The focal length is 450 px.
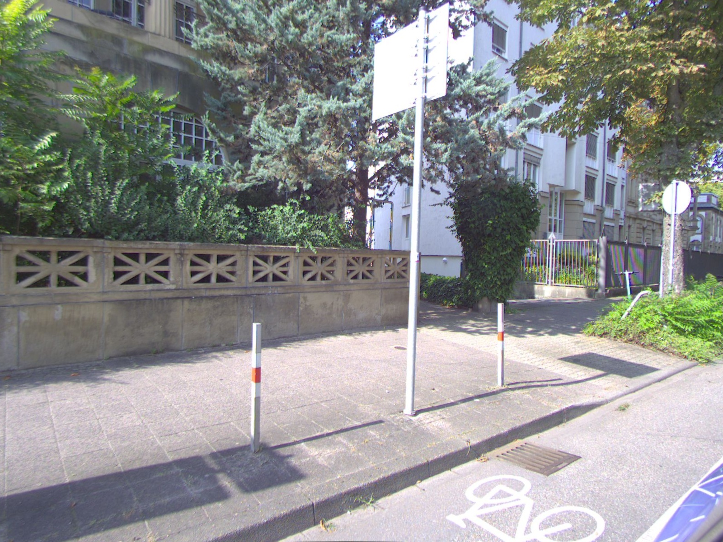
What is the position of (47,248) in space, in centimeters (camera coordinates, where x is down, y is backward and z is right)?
(-24, -479, -343)

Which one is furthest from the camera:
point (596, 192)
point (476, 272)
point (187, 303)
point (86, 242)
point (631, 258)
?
point (596, 192)

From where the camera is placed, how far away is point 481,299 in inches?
427

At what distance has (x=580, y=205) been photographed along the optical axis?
28.8m

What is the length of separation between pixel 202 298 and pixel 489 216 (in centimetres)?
689

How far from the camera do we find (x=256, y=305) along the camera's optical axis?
655 centimetres

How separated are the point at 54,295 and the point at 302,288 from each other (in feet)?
10.9

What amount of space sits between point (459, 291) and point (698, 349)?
535 cm

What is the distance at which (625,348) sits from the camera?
25.0 ft

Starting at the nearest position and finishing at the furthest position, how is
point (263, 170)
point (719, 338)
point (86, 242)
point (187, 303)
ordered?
1. point (86, 242)
2. point (187, 303)
3. point (263, 170)
4. point (719, 338)

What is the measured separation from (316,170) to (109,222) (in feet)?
9.28

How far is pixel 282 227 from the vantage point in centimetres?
731

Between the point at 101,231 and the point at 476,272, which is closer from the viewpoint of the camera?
the point at 101,231

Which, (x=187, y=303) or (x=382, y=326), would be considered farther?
(x=382, y=326)

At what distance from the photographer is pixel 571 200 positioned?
94.2ft

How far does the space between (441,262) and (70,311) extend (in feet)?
65.2

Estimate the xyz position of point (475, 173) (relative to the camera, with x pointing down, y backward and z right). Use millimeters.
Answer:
(-1688, -8119, 2046)

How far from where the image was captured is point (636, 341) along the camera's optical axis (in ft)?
26.9

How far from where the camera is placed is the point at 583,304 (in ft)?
43.2

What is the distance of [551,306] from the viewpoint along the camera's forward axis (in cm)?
1232

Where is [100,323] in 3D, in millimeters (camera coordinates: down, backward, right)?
(589, -5152, -3048)

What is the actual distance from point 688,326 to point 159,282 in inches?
343

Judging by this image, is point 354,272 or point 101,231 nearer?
point 101,231
